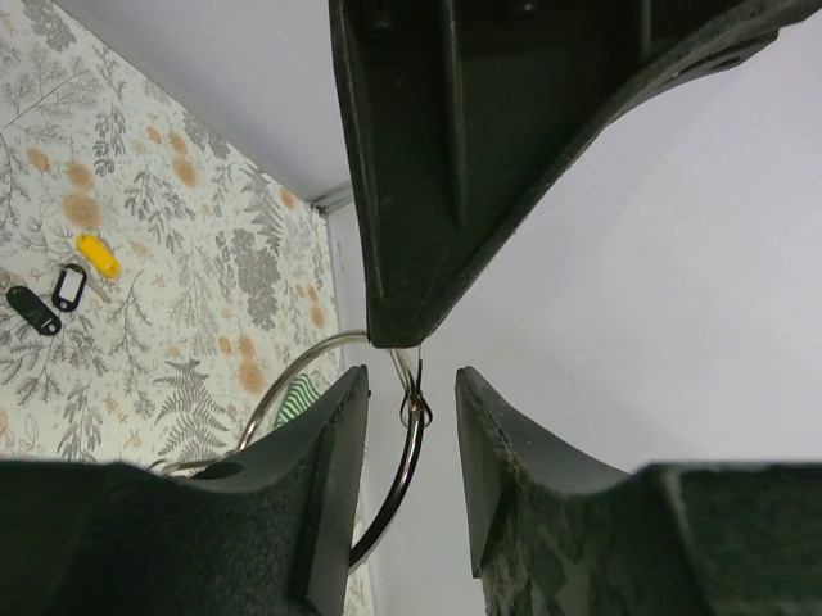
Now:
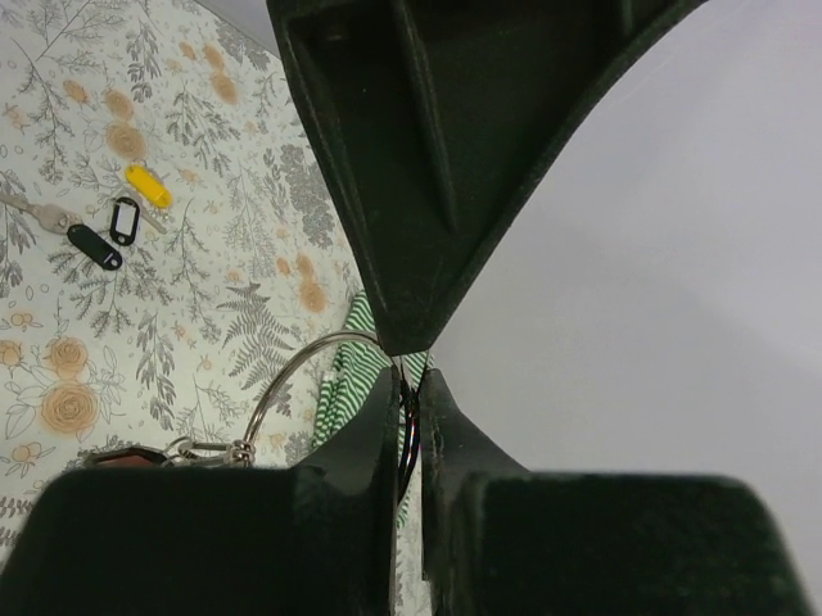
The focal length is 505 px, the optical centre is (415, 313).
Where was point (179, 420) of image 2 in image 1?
hidden
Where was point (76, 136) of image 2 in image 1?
[32, 201]
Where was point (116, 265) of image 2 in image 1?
[53, 330]
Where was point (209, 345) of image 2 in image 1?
[141, 421]
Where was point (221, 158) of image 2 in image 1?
[174, 235]
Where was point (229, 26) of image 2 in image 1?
[195, 117]
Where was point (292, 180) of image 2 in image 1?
[241, 262]
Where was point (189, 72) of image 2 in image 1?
[153, 154]
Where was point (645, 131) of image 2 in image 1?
[568, 244]
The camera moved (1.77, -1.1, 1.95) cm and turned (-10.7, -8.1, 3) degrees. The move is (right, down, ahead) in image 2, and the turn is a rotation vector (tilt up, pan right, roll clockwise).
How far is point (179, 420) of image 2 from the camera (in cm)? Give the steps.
In image 1: hidden, so can't triangulate
Depth ≈ 44.9 cm
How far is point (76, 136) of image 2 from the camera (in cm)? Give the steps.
In image 1: (32, 201)
Lens distortion: small
With the camera's turn undone = (32, 201) rotated by (10.7, 8.1, -3) degrees = (110, 130)
Disparity in x = 110 - 76 = 34 px
Pixels from centre = 110 - 415 = -305 px
Depth = (focal length * move right - pixels from centre * move ahead) / disparity = (505 * 1.77 - (-305) * 1.95) / 34 = (893.85 - (-594.75)) / 34 = 1488.6 / 34 = 43.8 cm
